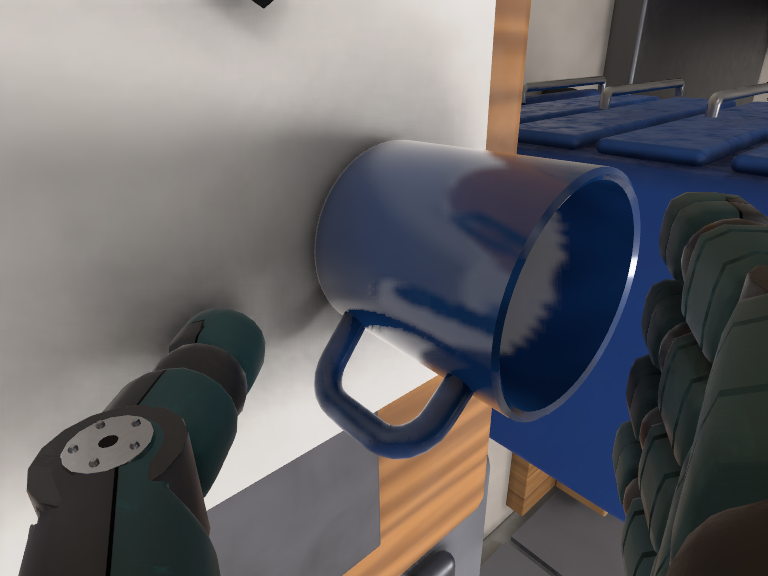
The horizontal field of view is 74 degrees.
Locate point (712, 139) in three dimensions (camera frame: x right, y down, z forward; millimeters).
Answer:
(501, -226, 775)

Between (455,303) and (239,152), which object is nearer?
(455,303)

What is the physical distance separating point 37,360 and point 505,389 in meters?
0.156

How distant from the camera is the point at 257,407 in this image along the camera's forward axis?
0.713 feet

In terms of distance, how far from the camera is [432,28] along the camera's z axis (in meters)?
0.216

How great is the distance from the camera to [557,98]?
4.797 feet

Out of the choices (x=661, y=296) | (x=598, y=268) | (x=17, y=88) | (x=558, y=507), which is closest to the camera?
(x=17, y=88)

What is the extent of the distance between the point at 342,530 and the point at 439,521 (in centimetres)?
11.5

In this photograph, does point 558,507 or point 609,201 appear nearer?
point 609,201

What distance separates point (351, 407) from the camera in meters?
0.180

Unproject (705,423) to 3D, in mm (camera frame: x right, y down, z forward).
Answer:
(40, 17, 63)

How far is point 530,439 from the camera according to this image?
40.47 inches

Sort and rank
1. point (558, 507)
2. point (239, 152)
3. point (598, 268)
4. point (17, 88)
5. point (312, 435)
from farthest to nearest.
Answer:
point (558, 507) > point (312, 435) > point (598, 268) > point (239, 152) > point (17, 88)

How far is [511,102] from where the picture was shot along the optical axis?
0.281 m

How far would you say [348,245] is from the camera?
0.622ft

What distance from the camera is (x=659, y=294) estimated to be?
0.157 meters

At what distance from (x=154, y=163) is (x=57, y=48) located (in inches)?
1.48

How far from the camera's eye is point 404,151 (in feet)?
0.646

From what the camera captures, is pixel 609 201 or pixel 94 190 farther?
pixel 609 201

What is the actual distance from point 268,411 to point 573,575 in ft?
8.608

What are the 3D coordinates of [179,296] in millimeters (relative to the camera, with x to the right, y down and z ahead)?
(-72, 3, 178)

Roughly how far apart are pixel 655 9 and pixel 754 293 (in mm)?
2168

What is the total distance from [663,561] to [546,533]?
111.43 inches
